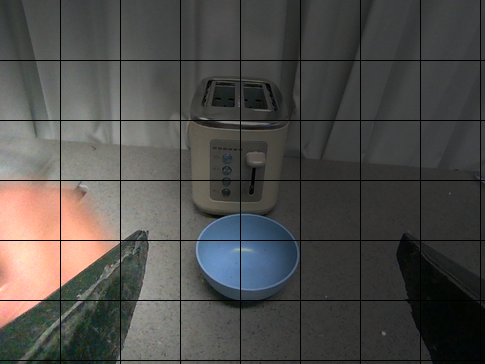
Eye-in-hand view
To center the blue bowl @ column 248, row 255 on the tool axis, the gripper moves 0.1 cm left and 24.6 cm down.
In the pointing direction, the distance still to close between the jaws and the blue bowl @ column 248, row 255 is 25.8 cm.
